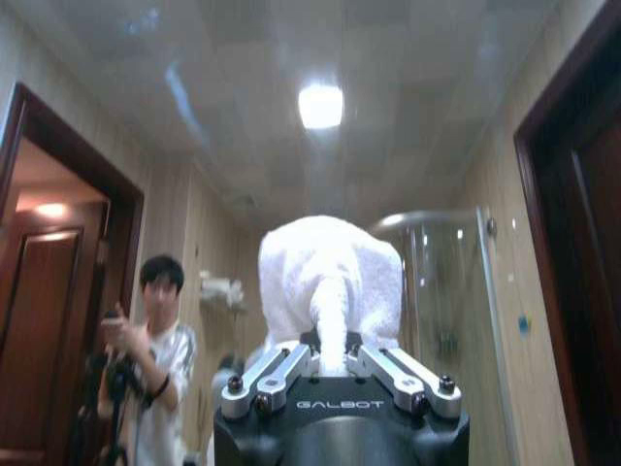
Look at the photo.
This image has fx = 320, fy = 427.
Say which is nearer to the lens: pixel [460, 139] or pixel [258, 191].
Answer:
Pixel [460, 139]
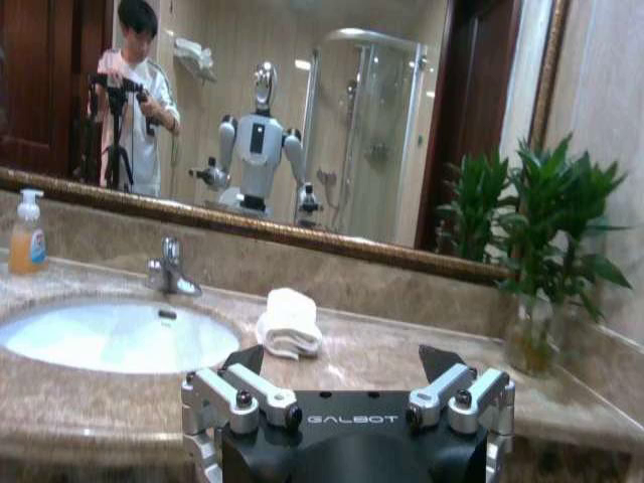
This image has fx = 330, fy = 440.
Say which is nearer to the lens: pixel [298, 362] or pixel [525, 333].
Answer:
Pixel [298, 362]
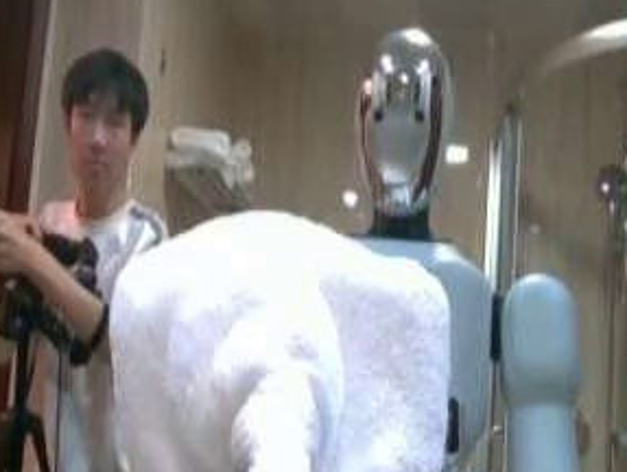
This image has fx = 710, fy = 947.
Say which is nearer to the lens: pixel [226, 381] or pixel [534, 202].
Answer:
Pixel [226, 381]
